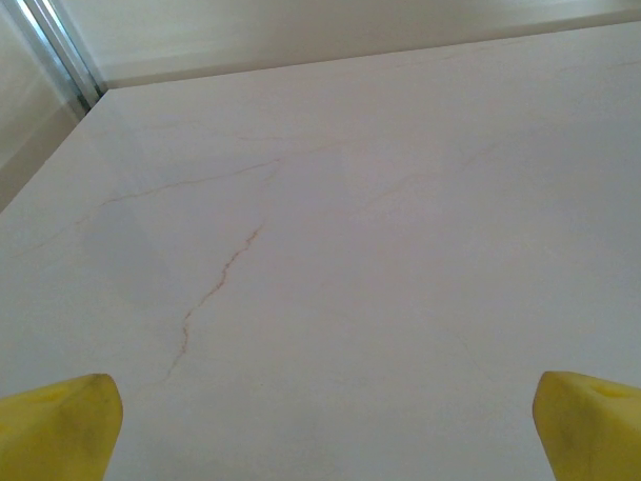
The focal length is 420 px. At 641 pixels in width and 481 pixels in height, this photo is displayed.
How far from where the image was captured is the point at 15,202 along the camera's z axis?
0.31 meters

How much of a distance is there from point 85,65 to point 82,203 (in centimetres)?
24.5

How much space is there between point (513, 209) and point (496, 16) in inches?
10.26

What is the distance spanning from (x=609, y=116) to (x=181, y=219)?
283mm

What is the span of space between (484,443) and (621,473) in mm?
88

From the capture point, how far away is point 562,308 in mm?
179

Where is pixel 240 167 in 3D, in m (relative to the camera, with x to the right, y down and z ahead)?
(-0.057, -0.051, 0.293)

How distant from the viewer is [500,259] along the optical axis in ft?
0.66

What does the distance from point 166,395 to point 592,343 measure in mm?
181

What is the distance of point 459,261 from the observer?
20.5 centimetres

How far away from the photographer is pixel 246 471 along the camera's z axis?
6.11 inches

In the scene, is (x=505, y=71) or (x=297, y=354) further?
(x=505, y=71)

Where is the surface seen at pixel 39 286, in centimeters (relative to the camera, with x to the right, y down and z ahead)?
(-16.7, 2.8, 24.3)

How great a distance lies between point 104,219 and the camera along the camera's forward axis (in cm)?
27.8

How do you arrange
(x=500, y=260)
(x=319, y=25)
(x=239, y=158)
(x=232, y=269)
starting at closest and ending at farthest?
1. (x=500, y=260)
2. (x=232, y=269)
3. (x=239, y=158)
4. (x=319, y=25)

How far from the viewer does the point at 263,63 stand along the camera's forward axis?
1.426 ft

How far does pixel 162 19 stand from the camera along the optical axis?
411mm

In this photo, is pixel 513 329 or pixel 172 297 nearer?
pixel 513 329

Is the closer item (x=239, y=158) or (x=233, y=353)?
(x=233, y=353)

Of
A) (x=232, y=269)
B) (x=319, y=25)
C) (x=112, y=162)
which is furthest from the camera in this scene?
(x=319, y=25)

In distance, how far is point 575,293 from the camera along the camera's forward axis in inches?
7.20

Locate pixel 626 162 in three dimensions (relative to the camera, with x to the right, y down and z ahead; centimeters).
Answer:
(17.3, -4.4, 23.3)

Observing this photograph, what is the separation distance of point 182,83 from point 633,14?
423 mm
